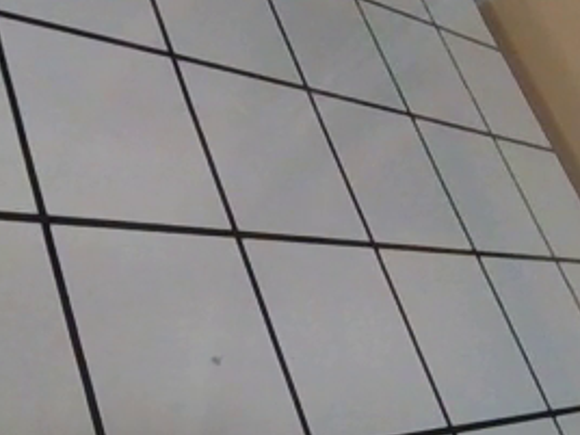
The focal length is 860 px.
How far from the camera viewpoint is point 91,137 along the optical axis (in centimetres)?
34.8

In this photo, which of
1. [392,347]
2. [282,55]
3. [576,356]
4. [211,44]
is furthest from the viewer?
[576,356]

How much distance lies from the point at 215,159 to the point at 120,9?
8.7 centimetres

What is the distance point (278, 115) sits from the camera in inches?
18.00

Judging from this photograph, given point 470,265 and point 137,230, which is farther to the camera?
point 470,265

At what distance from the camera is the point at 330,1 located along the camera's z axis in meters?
0.58

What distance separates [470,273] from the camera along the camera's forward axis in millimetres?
512

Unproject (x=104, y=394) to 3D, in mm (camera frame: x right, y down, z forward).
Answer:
(-63, 61, 284)

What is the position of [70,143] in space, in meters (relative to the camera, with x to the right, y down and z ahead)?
(-0.088, -0.030, 0.336)

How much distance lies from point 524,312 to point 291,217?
0.621 feet

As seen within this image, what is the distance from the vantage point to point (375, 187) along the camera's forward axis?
48.8 cm

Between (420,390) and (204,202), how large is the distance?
0.14 meters

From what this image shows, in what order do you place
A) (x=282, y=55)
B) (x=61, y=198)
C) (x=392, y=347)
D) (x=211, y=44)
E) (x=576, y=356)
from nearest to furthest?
1. (x=61, y=198)
2. (x=392, y=347)
3. (x=211, y=44)
4. (x=282, y=55)
5. (x=576, y=356)

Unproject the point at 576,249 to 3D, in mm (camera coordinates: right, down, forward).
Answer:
(198, 24, 639)

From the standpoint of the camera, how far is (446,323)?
1.523 feet

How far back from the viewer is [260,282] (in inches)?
14.74

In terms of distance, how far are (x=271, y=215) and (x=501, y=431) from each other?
0.16m

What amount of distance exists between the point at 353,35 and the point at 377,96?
0.163 ft

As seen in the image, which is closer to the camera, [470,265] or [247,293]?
[247,293]

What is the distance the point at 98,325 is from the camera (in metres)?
0.30

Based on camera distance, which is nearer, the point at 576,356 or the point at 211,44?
the point at 211,44

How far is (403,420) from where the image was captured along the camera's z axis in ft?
1.29

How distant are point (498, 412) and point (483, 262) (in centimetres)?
10.5
